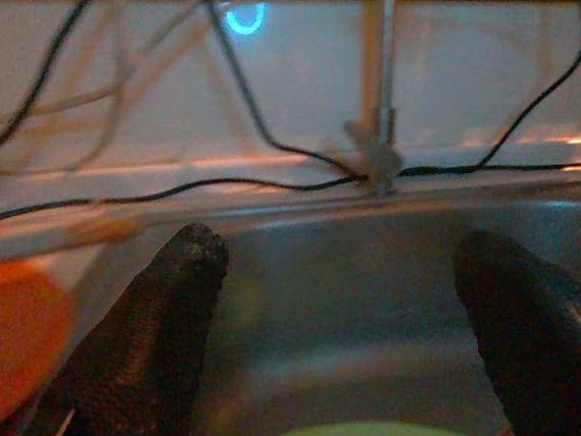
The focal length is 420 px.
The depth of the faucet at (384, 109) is 41.2 cm.
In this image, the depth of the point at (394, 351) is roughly 41.6 cm.
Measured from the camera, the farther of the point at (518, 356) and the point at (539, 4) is the point at (539, 4).
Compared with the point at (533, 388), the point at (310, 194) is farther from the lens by 37.4 cm.
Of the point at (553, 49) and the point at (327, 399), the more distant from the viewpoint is the point at (553, 49).
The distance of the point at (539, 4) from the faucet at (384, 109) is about 23.0 cm.
